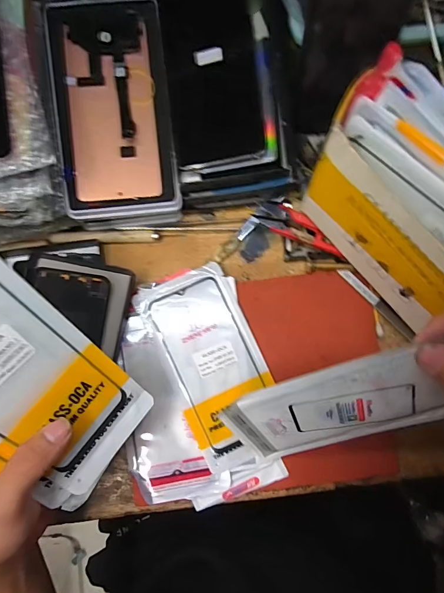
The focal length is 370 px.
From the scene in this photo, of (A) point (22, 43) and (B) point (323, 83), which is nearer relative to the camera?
(A) point (22, 43)

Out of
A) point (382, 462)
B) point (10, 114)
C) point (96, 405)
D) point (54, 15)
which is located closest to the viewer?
point (96, 405)

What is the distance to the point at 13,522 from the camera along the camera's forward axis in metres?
0.208

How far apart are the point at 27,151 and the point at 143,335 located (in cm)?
16.7

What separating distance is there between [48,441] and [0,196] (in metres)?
0.194

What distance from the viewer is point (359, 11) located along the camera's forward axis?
325 millimetres

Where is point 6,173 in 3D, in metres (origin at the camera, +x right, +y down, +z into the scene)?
(-0.156, -0.082, 0.292)

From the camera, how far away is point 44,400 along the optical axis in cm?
24.5

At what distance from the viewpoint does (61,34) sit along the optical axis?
1.220 ft

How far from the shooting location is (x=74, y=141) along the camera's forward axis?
1.163ft

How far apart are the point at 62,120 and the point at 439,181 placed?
0.304 metres

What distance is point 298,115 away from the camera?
1.258 ft

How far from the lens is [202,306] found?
370 mm

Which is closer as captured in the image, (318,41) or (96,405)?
(96,405)

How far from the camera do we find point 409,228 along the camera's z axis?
280mm

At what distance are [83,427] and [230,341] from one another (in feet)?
0.514

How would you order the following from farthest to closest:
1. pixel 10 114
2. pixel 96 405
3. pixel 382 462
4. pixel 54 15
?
pixel 54 15 > pixel 382 462 > pixel 10 114 > pixel 96 405

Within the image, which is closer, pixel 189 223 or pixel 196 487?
pixel 196 487

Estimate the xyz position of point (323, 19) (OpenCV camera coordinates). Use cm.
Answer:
(7.6, -19.8, 32.8)

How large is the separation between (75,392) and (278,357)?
7.37 inches

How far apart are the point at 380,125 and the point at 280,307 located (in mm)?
161

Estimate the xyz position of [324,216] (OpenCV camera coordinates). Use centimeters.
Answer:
(8.9, -6.2, 34.7)

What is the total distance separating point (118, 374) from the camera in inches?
11.03
